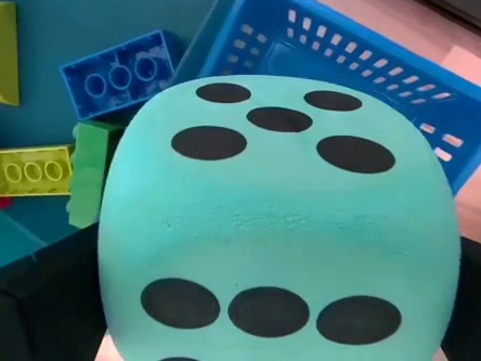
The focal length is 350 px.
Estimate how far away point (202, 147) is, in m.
0.081
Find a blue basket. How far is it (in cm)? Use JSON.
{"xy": [288, 37], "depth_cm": 18.1}
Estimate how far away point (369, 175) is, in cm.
7.5
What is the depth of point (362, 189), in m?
0.072
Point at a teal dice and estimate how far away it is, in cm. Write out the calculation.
Pixel: (281, 240)
Edge pixels: (100, 218), (454, 218)
Size in the image = 454 − 100 = 354 px
True size ≈ 7.7 cm
Depth = focal length × true size ÷ size in the image = 350 × 7.7 ÷ 354 = 7.6 cm
